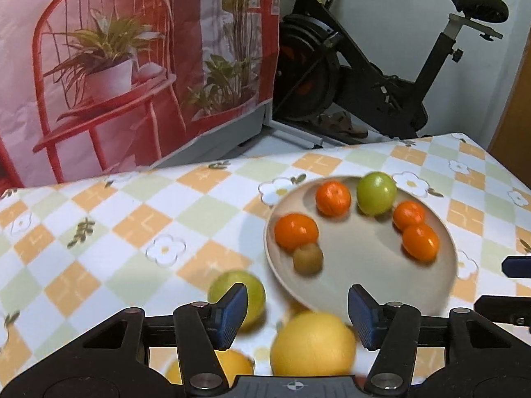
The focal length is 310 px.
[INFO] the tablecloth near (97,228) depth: 12.4 in
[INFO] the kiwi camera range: 11.1 in
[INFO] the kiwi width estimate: 1.1 in
